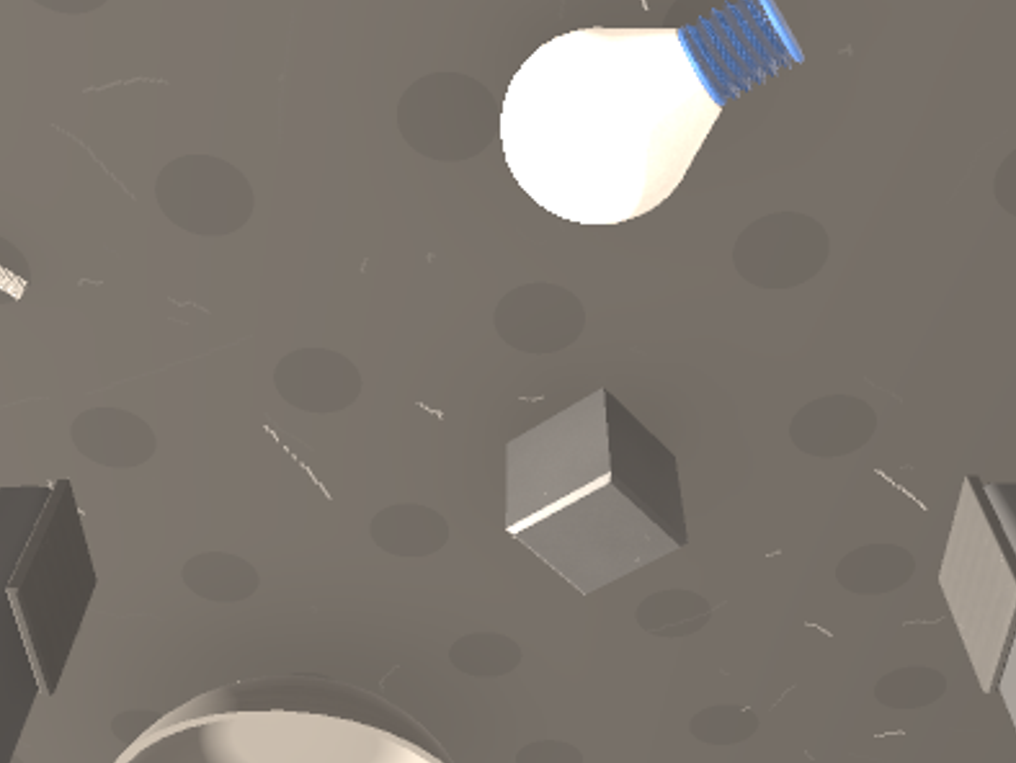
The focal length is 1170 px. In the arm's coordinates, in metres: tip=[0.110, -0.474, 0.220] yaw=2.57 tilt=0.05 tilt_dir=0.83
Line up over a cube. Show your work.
Cube: pixel (594, 493)
Where the gripper would land: (518, 19)
Gap right in the picture ≈ 0.017 m
Gap up in the picture ≈ -0.101 m
Picture right, in the arm's axes = (cos(yaw), sin(yaw)) = (cos(2.57), sin(2.57)) = (-0.841, 0.541)
Picture up, in the arm's axes = (-sin(yaw), cos(yaw)) = (-0.541, -0.841)
Move = gap right × picture right + gap up × picture up = 0.017 × (-0.841, 0.541) + (-0.101) × (-0.541, -0.841) = (0.040, 0.094) m
New position = tip + move = (0.110, -0.474) + (0.040, 0.094) = (0.150, -0.380) m
Distance to move = √(0.040² + 0.094²) = 0.102 m
Lined up to begin with (within 0.02 m)? 0.102 ≥ 0.02, so no
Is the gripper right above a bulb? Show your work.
Bulb: pixel (633, 106)
Where the gripper would land: (518, 19)
Gap right in the picture ≈ 0.020 m
Gap up in the picture ≈ -0.002 m
Picture right, in the arm's axes = (cos(yaw), sin(yaw)) = (cos(2.57), sin(2.57)) = (-0.841, 0.541)
Picture up, in the arm's axes = (-sin(yaw), cos(yaw)) = (-0.541, -0.841)
Move = gap right × picture right + gap up × picture up = 0.020 × (-0.841, 0.541) + (-0.002) × (-0.541, -0.841) = (-0.016, 0.013) m
New position = tip + move = (0.110, -0.474) + (-0.016, 0.013) = (0.094, -0.461) m
Distance to move = √((-0.016)² + 0.013²) = 0.021 m
Lined up (within 0.02 m)? 0.021 ≥ 0.02, so no
